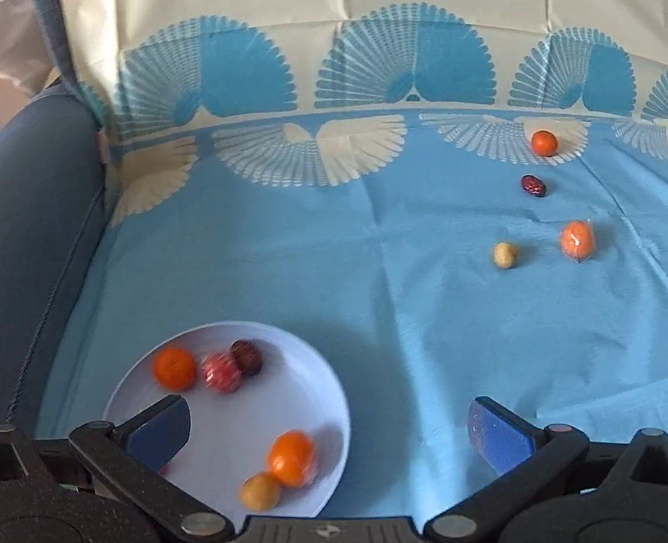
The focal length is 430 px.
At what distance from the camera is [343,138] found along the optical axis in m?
0.574

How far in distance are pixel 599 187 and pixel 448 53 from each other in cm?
28.3

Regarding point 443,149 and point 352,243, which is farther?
point 443,149

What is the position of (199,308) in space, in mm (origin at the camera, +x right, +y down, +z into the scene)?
(-129, 34, 398)

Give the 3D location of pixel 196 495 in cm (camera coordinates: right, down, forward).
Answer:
(-10.1, 16.2, 27.1)

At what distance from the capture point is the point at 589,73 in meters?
0.565

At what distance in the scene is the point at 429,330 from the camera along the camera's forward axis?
0.362 metres

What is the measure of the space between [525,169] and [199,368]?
1.483 feet

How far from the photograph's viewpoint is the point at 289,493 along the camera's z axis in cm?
26.6

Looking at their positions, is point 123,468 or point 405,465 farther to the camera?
point 405,465

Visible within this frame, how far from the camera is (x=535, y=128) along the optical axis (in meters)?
0.569

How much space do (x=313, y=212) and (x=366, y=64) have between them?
24.7 cm

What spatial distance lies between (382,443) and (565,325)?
7.84 inches

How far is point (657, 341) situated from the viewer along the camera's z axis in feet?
1.047

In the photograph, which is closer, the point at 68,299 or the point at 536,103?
the point at 68,299

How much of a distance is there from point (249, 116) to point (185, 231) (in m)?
0.207

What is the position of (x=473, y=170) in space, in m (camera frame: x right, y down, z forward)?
(0.176, -0.129, 0.512)

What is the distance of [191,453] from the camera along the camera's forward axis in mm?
294

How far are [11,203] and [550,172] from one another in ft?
2.111

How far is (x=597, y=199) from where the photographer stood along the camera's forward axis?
0.458m

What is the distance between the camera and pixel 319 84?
565 mm

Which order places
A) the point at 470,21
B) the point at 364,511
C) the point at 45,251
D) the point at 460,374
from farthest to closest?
the point at 470,21 → the point at 45,251 → the point at 460,374 → the point at 364,511

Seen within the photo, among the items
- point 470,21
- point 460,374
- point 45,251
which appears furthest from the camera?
point 470,21
